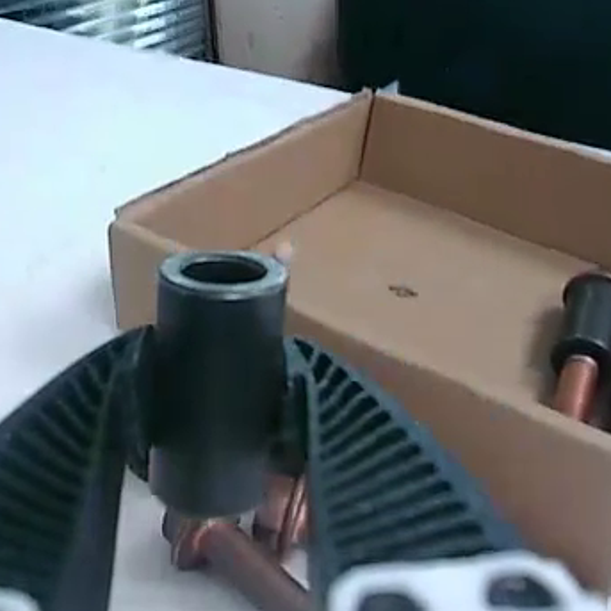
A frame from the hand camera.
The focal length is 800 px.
Q: Measure the width of the black cylindrical sleeve from the image. (in millimeters) Digits only.
A: 20
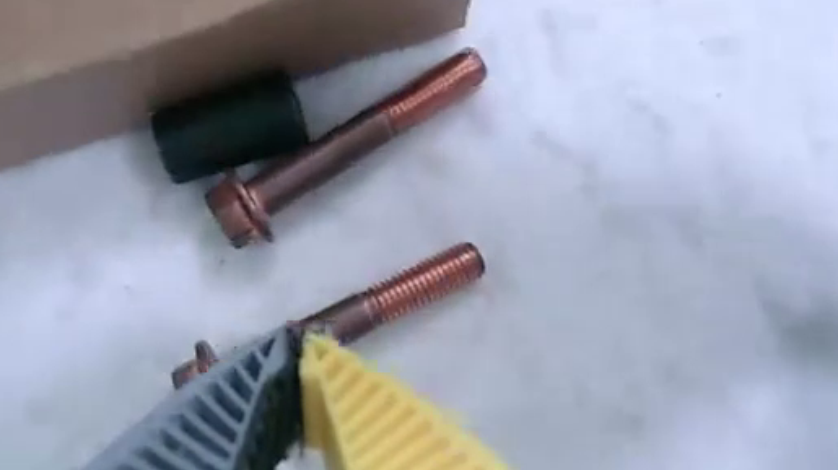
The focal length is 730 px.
Q: Measure the width of the loose sleeve from the image. (in millimeters) Digits only.
A: 22
